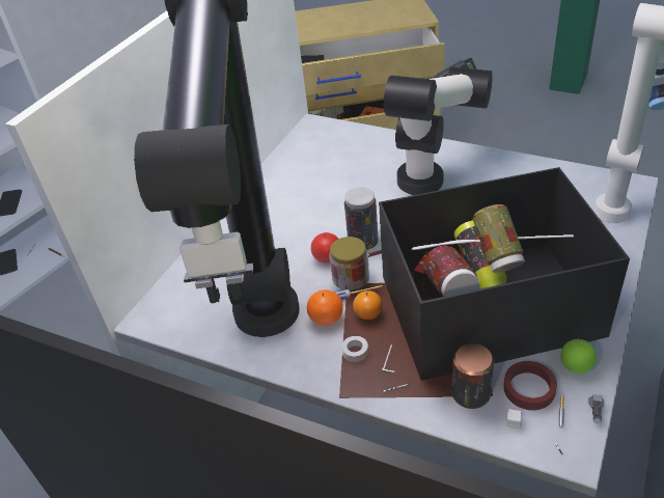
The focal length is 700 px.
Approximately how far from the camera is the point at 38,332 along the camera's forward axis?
101.4 centimetres

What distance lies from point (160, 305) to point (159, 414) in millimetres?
624

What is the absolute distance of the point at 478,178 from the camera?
1829 mm

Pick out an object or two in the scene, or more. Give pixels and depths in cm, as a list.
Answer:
- jar (449, 272): 132.8 cm
- bolt (597, 408): 125.8 cm

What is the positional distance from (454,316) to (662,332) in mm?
1437

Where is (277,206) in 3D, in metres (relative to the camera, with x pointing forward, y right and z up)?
(1.815, -0.140, 0.109)

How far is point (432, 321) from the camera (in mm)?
1255

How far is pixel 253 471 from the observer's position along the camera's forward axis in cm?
98.0

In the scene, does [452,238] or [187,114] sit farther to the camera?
[452,238]

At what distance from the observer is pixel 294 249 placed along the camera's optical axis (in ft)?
5.534

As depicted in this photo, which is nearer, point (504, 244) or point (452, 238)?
point (504, 244)

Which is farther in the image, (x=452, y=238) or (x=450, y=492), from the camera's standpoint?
(x=452, y=238)

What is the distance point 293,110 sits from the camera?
2063mm

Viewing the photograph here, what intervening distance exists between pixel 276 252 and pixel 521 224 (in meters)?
0.558

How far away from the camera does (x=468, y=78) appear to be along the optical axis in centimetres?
168.7

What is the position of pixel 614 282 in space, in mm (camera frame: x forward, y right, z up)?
(1289, 532, -63)

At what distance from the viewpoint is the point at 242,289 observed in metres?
1.416

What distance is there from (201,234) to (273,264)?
42.8 centimetres
